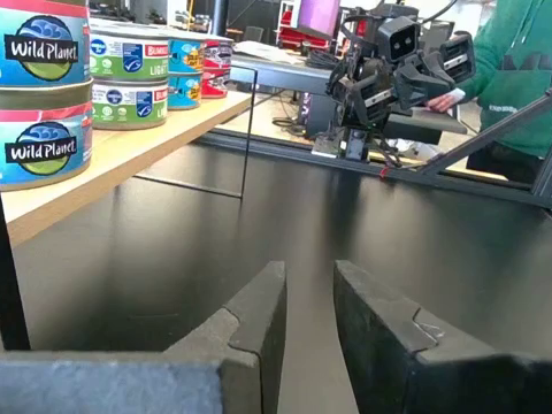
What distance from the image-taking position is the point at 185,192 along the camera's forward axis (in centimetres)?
56.8

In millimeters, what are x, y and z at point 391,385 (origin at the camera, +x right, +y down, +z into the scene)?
(20, 31, 63)

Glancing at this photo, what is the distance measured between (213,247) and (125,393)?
410 millimetres

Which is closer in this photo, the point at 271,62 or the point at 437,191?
the point at 437,191

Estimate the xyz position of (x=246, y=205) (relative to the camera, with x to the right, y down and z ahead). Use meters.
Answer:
(-0.044, -0.003, 0.559)

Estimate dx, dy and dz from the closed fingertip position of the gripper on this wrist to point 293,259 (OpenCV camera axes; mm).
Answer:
(11, 41, 330)

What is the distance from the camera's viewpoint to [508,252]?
0.529 meters

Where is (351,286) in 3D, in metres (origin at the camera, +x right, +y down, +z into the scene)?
(0.017, 0.018, 0.085)

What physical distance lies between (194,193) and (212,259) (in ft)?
0.585

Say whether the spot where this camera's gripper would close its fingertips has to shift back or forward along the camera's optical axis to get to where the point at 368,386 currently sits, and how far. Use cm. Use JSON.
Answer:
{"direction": "back", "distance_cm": 3.5}

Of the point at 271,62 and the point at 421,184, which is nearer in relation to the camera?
the point at 421,184

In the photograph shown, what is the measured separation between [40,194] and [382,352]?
166 mm

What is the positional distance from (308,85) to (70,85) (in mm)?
1006

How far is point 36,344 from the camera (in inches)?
11.10

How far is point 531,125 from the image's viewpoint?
2.473ft

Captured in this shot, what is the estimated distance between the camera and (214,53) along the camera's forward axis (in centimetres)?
41.3

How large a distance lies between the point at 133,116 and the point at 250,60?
0.978 metres

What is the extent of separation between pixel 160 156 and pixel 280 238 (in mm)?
245

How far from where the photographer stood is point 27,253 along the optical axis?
38.1 centimetres

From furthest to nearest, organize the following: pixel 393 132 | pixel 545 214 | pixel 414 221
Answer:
pixel 393 132
pixel 545 214
pixel 414 221

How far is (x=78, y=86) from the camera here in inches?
6.81

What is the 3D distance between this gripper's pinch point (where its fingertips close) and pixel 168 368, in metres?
0.078

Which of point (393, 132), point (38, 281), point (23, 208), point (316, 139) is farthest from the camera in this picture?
point (393, 132)

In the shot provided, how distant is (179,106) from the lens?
0.358 meters

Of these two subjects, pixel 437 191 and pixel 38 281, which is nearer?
pixel 38 281

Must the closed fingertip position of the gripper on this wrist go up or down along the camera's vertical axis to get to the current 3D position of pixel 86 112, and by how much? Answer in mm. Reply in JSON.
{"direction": "up", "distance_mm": 67}

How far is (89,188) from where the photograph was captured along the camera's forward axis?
0.191 meters
